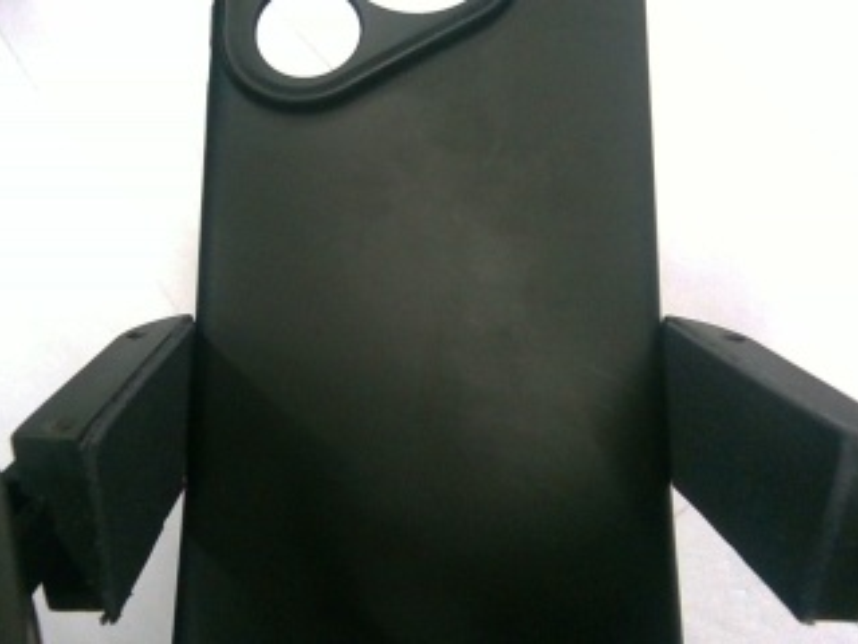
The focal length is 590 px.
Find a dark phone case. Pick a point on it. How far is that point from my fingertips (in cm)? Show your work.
Where the fingertips would meet: at (415, 355), depth ≈ 11.2 cm
Dark phone case: at (427, 503), depth ≈ 8.0 cm
Forward = object depth − fingertip depth = 8.0 − 11.2 = -3.2 cm
Right of the fingertips ≈ -0.1 cm
Down from the fingertips ≈ 1.8 cm
Straight-line distance = √(forward² + right² + down²) = √((-3.2)² + (-0.1)² + 1.8²) = 3.7 cm
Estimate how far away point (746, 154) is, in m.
0.183
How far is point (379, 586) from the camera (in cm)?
7.9
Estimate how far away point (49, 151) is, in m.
0.211
